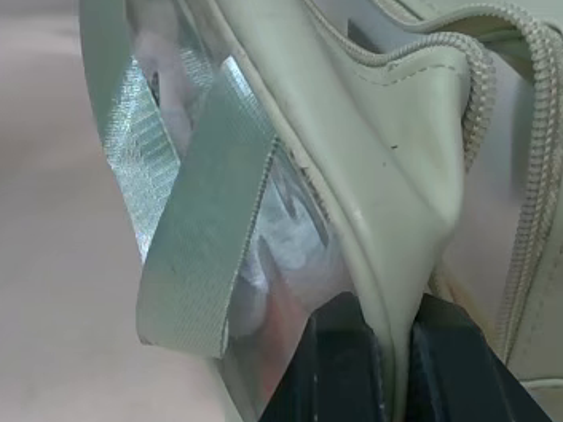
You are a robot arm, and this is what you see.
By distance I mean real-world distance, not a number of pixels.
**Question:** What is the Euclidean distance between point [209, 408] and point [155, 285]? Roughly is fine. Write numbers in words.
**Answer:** four inches

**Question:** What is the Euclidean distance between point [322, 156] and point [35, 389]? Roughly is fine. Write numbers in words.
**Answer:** seven inches

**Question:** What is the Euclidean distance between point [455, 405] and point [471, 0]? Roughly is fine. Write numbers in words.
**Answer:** three inches

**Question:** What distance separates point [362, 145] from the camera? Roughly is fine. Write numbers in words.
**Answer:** four inches

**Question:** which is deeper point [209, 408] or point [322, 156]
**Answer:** point [209, 408]

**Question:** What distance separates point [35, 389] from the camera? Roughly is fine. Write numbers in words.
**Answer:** nine inches

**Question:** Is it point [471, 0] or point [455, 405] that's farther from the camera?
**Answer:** point [471, 0]

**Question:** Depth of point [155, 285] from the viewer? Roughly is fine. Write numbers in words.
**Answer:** five inches

